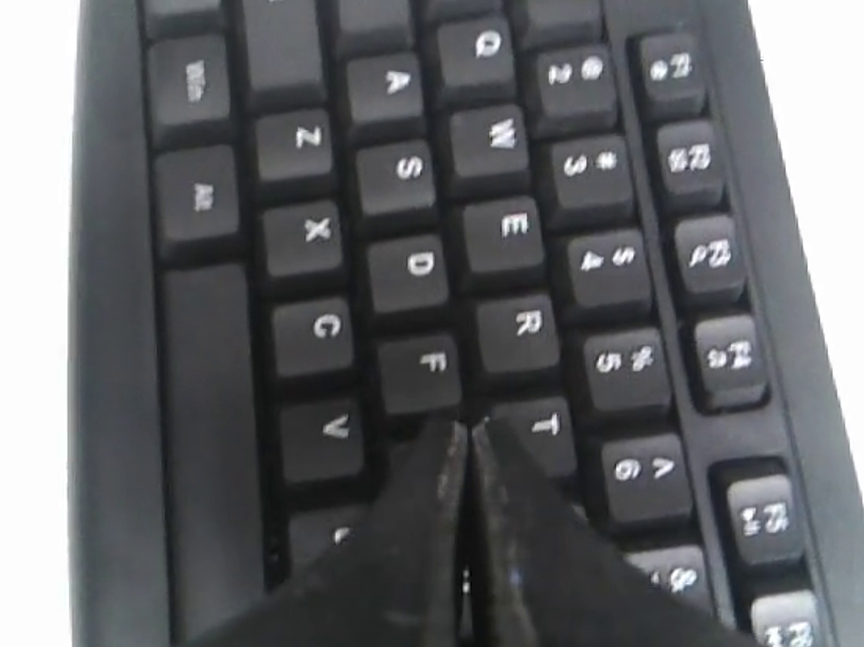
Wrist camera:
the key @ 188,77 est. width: 16 mm
